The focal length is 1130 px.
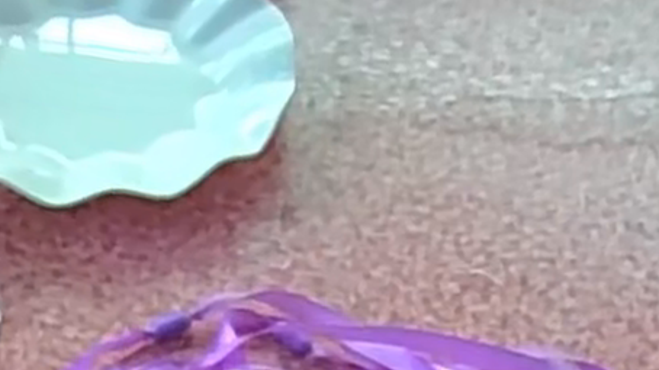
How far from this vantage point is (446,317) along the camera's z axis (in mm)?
463

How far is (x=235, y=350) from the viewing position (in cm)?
41.2

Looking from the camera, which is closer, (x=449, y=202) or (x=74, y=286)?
(x=74, y=286)

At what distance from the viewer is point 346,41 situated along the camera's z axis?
588 millimetres

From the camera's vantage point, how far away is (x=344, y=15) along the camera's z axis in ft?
1.987

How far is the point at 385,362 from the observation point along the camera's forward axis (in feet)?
1.429

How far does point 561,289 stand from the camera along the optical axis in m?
0.481

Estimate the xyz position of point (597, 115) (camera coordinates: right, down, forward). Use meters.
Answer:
(0.133, -0.034, 0.567)

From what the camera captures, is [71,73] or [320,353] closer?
[320,353]

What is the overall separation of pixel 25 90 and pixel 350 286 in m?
0.177

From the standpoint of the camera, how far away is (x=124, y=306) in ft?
1.466

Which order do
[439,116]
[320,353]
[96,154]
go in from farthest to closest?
[439,116]
[96,154]
[320,353]

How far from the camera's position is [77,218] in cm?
47.3

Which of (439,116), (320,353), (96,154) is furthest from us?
(439,116)

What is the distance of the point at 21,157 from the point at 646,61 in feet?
1.082

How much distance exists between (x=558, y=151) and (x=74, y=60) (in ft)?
0.772

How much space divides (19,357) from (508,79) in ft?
0.941

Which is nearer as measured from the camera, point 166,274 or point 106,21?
point 166,274

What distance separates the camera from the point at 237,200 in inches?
19.52

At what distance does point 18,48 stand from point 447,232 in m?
0.220

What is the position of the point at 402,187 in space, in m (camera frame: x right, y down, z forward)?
(0.033, 0.001, 0.515)

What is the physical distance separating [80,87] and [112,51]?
0.094 feet

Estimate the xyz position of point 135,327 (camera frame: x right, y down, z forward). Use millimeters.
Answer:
(-76, 56, 435)
